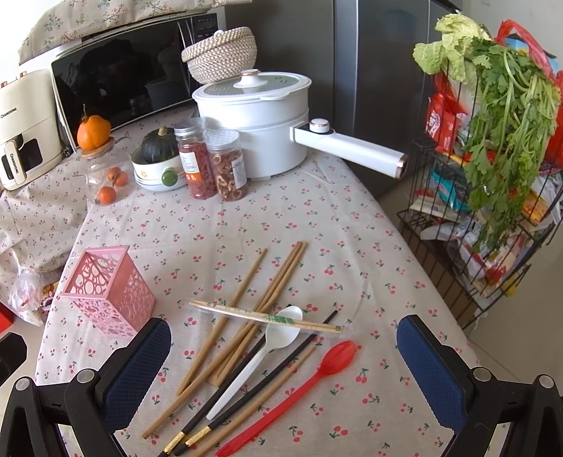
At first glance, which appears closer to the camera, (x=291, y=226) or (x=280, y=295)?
(x=280, y=295)

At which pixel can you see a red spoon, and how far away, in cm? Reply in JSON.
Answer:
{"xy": [302, 388], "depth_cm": 23.7}

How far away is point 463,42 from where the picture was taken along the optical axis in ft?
0.76

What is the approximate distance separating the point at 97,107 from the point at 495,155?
78.8cm

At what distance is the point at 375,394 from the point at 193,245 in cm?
33.7

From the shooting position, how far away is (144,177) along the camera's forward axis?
1.621 feet

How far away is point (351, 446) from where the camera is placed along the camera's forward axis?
0.18 m

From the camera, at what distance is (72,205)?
581 millimetres

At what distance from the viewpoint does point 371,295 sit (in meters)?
0.32

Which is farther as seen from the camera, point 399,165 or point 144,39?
point 144,39

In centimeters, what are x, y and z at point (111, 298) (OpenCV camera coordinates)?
(-17.8, 7.2, 23.0)

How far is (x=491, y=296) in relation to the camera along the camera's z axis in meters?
0.38

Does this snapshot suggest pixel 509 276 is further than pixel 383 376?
Yes

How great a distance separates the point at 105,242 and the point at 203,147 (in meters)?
0.26

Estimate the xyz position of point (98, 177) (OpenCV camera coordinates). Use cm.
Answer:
(-40.8, -11.7, 48.3)

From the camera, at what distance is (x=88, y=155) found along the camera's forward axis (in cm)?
44.4

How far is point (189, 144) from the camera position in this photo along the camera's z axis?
1.415ft

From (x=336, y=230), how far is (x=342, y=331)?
17.5cm
